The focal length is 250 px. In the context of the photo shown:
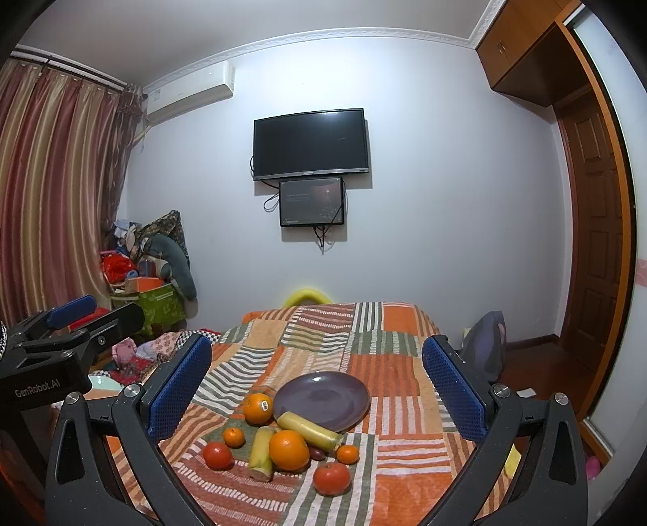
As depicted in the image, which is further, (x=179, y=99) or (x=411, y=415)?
(x=179, y=99)

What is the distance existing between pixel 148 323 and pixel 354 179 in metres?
1.616

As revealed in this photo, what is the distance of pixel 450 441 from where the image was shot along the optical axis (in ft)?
0.989

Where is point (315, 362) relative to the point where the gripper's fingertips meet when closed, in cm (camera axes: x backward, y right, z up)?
(-51.7, -0.2, -21.8)

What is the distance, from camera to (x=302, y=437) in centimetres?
33.3

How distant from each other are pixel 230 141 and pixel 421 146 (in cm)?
131.2

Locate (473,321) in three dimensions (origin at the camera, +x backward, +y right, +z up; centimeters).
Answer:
(-148.6, 111.3, -37.2)

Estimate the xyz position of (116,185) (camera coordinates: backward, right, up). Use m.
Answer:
(-1.565, -1.727, 0.724)

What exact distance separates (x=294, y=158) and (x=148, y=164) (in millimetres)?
1382

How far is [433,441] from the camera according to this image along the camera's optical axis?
31.3 cm

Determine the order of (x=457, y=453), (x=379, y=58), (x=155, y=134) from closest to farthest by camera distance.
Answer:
1. (x=457, y=453)
2. (x=379, y=58)
3. (x=155, y=134)

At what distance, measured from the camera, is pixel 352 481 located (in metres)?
0.256

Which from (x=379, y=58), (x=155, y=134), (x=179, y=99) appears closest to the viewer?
(x=379, y=58)

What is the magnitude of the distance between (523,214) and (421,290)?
981mm

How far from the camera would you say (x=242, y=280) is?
1697 millimetres

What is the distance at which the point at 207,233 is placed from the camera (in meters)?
1.686

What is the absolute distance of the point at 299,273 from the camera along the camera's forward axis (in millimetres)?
1626

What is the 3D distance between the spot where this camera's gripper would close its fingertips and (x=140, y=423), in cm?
9.6

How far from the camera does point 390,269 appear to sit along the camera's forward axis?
152.9 centimetres

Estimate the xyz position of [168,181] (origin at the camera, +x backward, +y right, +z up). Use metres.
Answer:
(-1.679, -1.186, 0.699)

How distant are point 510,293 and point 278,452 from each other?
185.2 centimetres

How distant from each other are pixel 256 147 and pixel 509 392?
66.72 inches

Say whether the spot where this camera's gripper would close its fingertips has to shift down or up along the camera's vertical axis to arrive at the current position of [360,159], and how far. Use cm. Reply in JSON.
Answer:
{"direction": "up", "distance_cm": 69.3}

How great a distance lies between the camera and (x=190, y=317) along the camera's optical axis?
181.9 cm

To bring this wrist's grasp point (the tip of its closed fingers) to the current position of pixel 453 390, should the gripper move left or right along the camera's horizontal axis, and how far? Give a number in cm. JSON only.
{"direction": "right", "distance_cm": 5.5}

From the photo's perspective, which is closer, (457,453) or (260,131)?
(457,453)

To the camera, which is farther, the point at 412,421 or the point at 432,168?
the point at 432,168
